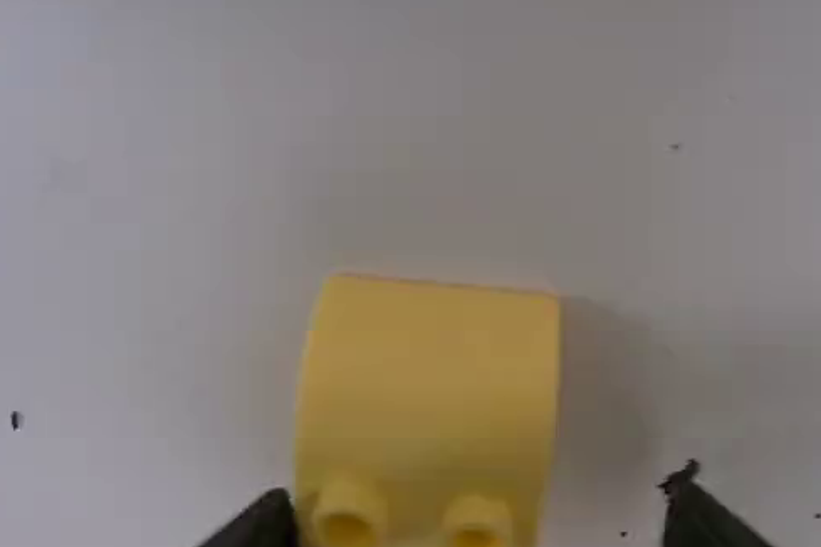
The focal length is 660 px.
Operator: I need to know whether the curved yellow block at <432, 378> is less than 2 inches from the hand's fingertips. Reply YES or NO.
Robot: YES
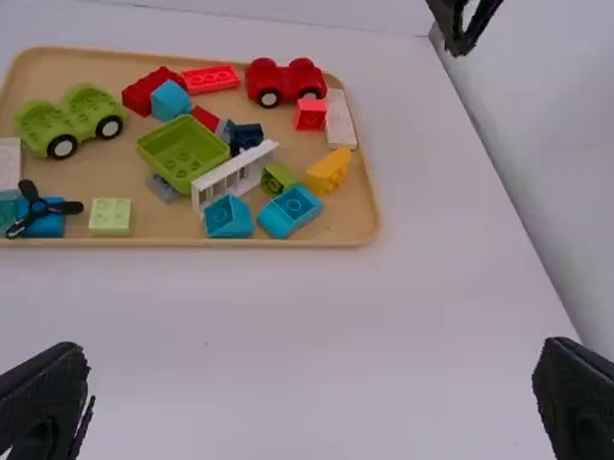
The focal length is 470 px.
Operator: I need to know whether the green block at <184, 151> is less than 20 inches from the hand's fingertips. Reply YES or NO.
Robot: YES
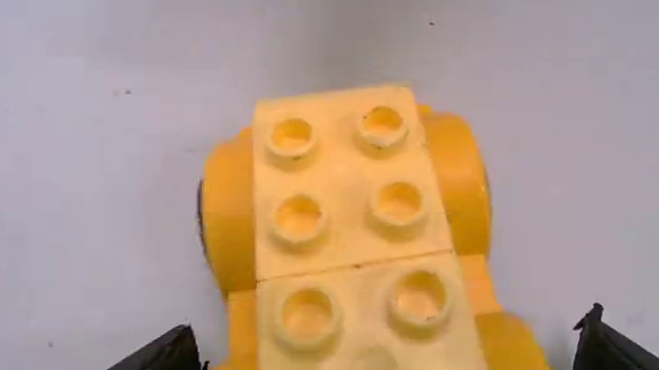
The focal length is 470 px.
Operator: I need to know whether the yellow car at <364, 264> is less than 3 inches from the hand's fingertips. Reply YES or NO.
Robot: YES
